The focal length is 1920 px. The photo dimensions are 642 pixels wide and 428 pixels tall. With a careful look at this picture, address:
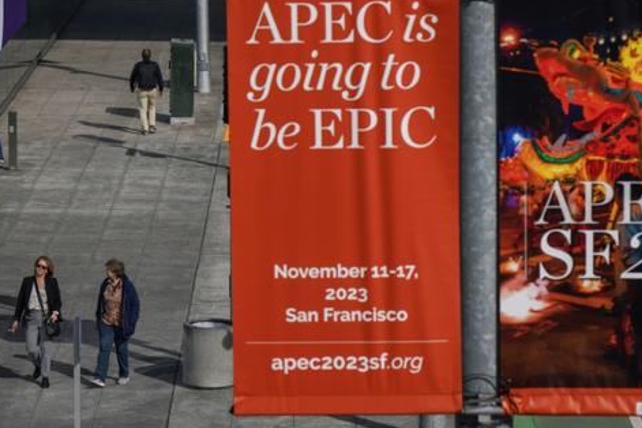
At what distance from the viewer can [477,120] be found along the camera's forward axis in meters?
7.90

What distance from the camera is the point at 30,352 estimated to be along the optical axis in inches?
828

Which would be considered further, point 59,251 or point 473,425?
point 59,251

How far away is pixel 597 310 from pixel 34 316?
13555 mm

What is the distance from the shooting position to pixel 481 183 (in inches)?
313

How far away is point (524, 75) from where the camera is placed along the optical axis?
7942 millimetres

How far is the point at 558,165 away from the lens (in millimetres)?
8020

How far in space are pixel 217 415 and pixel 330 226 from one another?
40.5ft

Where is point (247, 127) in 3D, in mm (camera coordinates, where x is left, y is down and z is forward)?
(306, -360, 8006)

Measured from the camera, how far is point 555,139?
801cm

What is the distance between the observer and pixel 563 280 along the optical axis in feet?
26.8

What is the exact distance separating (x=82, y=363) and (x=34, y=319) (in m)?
1.18

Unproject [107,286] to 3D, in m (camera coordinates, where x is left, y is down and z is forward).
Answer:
(2.30, 0.79, 20.77)

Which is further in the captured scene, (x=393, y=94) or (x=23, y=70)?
(x=23, y=70)

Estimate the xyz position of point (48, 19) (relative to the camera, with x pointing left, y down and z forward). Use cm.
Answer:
(616, -439, 4361)

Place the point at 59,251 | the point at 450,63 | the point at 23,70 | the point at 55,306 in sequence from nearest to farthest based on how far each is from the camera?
the point at 450,63, the point at 55,306, the point at 59,251, the point at 23,70

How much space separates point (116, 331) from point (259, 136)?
13079mm

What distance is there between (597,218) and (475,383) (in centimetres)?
87

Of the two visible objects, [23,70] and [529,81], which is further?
[23,70]

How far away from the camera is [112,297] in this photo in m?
20.8

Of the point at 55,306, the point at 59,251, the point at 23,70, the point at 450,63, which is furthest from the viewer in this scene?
the point at 23,70

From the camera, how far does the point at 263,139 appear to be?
802 cm

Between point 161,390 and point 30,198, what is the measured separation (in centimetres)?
982
